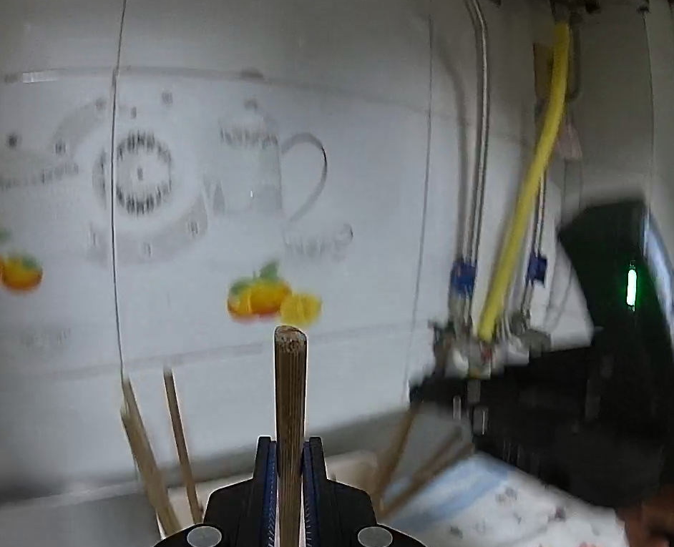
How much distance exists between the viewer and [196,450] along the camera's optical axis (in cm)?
39.5

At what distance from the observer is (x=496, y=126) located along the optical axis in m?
0.545

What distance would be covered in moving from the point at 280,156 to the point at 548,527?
541mm

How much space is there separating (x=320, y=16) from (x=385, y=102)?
0.114 m

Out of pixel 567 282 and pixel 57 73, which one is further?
pixel 567 282

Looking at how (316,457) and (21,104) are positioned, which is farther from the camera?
(21,104)

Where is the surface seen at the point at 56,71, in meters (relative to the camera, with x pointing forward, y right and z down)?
(0.267, -0.209, -0.168)

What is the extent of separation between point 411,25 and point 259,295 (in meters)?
0.348

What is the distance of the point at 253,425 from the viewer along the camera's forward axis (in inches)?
16.83

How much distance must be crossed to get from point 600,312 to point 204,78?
1.105ft

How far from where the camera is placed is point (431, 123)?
18.95 inches

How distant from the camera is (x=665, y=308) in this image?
4.47 inches

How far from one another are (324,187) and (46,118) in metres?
0.258

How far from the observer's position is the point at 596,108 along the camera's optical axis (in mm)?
581

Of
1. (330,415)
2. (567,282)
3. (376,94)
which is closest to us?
(376,94)

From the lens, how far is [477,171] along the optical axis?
48.0 centimetres

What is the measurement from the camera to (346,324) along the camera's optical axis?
46.8cm

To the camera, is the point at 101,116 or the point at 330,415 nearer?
the point at 101,116

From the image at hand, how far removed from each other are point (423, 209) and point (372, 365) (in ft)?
0.620

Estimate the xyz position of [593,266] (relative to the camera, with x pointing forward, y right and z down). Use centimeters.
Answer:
(12.7, 8.4, -0.5)

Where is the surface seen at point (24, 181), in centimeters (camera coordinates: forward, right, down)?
(27.1, -23.4, -8.1)

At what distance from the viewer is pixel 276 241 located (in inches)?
15.90

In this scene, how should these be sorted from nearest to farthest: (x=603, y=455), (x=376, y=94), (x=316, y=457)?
(x=316, y=457) < (x=603, y=455) < (x=376, y=94)
